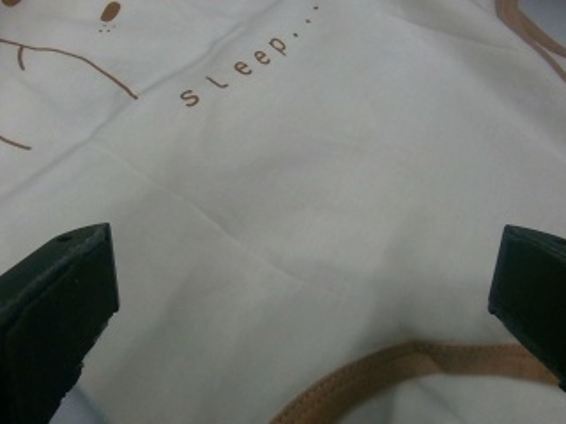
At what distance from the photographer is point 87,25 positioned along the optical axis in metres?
0.18

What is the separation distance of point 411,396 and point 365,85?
13.2cm

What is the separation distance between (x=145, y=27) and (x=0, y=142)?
0.279ft

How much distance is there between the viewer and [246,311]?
12.1 centimetres

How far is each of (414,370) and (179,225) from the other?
9.0 cm

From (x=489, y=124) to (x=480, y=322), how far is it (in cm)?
9.6

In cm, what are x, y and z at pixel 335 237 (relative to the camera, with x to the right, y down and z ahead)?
(1.9, 0.9, 13.9)

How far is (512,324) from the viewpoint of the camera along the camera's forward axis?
83 millimetres

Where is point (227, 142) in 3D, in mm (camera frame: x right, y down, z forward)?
(-23, -28, 154)

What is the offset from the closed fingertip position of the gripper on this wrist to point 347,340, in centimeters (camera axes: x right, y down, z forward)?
(1.5, 3.3, 0.8)

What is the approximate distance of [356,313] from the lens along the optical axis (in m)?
0.13

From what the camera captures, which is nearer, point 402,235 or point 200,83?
point 402,235

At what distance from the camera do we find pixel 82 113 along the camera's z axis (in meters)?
0.15

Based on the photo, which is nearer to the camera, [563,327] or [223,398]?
[563,327]

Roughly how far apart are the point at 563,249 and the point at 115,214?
0.413 feet

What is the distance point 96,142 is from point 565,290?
150 millimetres

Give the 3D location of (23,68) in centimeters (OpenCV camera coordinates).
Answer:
(-11.1, -6.2, 15.9)

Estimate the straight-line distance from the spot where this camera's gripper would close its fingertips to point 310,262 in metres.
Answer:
0.02

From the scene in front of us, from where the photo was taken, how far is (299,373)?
0.376 ft

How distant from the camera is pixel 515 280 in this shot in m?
0.08

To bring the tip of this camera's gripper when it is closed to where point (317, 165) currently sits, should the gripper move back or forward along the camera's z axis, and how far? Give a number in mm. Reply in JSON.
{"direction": "forward", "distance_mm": 40}

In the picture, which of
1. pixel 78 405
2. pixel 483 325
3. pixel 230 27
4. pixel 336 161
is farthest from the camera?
pixel 230 27

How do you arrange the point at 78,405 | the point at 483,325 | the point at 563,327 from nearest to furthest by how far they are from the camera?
the point at 563,327 < the point at 78,405 < the point at 483,325

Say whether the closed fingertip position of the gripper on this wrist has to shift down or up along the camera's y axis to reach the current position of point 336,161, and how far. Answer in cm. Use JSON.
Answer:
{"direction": "up", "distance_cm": 2.8}

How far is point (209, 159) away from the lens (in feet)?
0.48

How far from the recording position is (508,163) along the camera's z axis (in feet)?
0.56

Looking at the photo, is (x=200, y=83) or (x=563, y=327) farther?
(x=200, y=83)
